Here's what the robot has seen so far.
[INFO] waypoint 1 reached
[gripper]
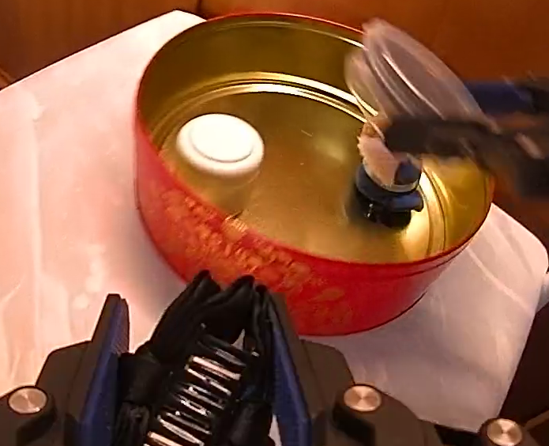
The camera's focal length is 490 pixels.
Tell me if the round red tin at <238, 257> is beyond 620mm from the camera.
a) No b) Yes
a) No
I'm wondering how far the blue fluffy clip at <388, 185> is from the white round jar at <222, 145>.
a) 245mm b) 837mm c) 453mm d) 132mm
d) 132mm
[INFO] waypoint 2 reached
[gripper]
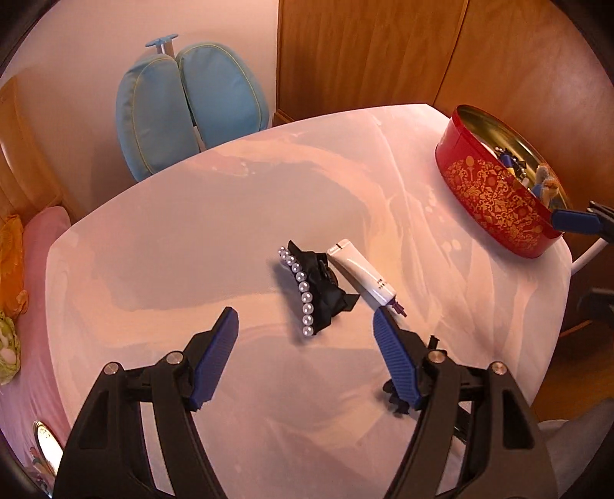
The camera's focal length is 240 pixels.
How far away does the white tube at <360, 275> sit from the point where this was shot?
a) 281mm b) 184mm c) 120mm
b) 184mm
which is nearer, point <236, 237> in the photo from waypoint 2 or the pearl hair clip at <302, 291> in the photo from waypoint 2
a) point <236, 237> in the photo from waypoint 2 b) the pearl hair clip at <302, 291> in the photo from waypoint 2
b) the pearl hair clip at <302, 291> in the photo from waypoint 2
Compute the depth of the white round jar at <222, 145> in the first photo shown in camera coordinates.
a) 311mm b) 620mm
a) 311mm
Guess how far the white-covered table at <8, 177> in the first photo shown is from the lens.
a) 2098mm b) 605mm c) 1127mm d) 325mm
d) 325mm
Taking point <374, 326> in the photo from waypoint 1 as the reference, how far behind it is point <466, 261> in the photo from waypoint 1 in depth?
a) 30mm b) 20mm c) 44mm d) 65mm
d) 65mm
